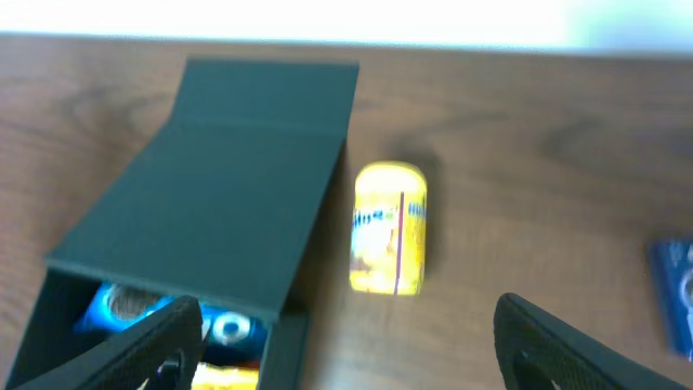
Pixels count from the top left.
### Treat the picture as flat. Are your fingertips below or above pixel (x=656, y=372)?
Above

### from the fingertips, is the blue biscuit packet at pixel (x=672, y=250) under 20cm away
No

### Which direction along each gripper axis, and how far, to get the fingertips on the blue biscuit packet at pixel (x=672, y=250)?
Right 23.3cm, down 6.8cm, forward 13.7cm

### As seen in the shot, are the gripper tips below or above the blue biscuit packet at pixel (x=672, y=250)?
Below

